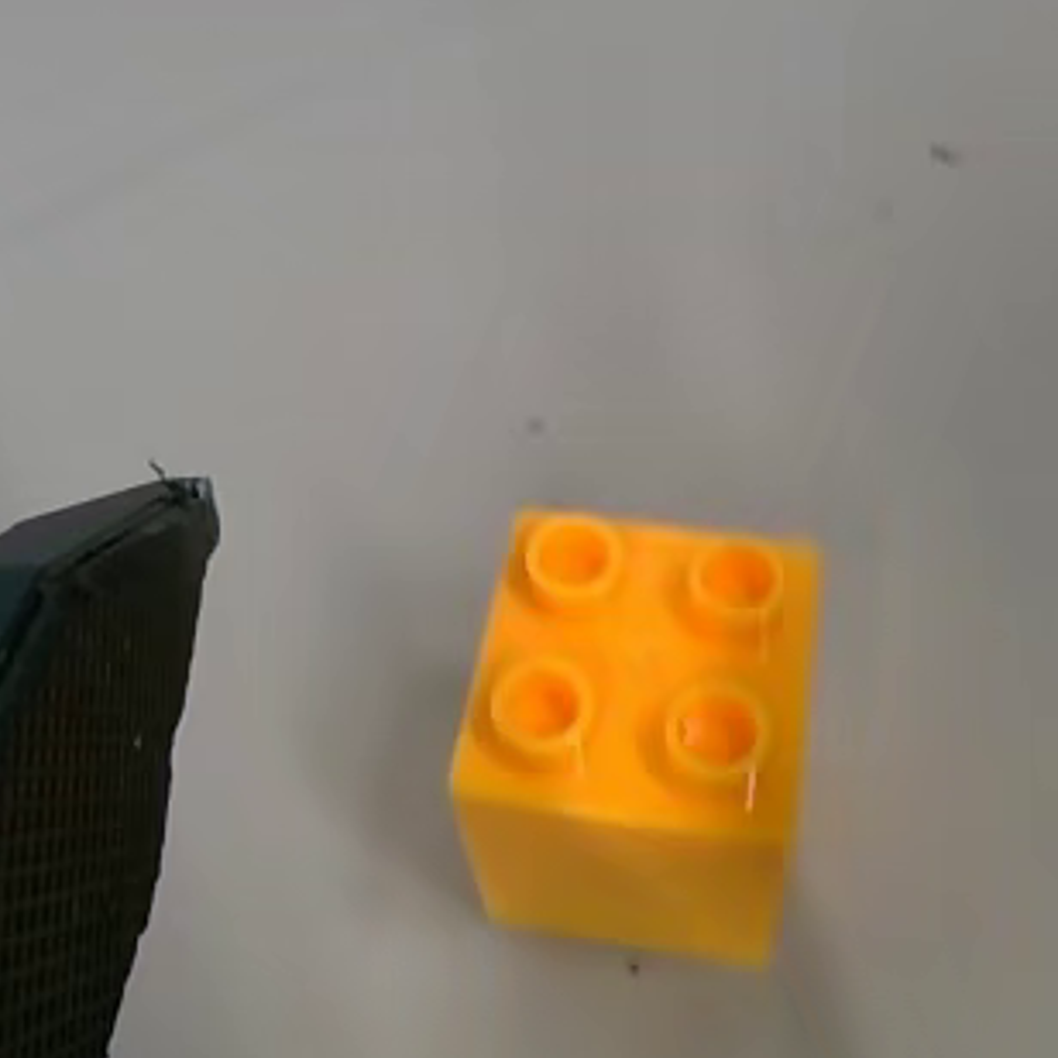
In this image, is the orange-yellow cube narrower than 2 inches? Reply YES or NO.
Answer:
YES
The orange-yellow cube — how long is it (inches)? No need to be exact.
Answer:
2 inches
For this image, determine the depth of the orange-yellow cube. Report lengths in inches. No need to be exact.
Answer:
5 inches
